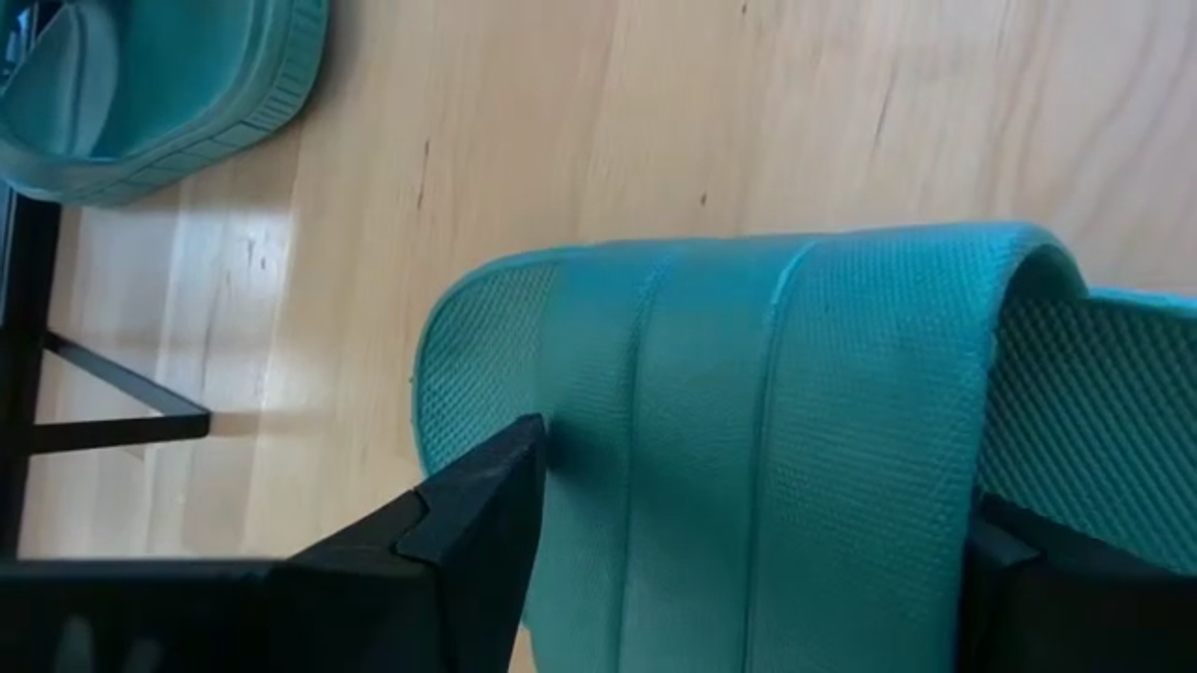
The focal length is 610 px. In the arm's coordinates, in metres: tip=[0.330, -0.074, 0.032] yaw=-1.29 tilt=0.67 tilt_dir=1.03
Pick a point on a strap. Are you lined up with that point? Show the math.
Strap: pixel (767, 412)
Where the gripper would land if it went straight down: (659, 447)
Error right in the image: about 0.025 m
Error up in the image: about 0.006 m
Image right, in the arm's axes = (cos(yaw), sin(yaw)) = (cos(-1.29), sin(-1.29)) = (0.277, -0.961)
Image up, in the arm's axes = (-sin(yaw), cos(yaw)) = (0.961, 0.277)
Move = error right * image right + error up * image up = 0.025 * (0.277, -0.961) + 0.006 * (0.961, 0.277) = (0.013, -0.022) m
New position = tip + move = (0.330, -0.074) + (0.013, -0.022) = (0.343, -0.096) m
Distance to move = sqrt(0.013^2 + (-0.022)^2) = 0.026 m
Lined up (within 0.02 m)? 0.026 >= 0.02, so no
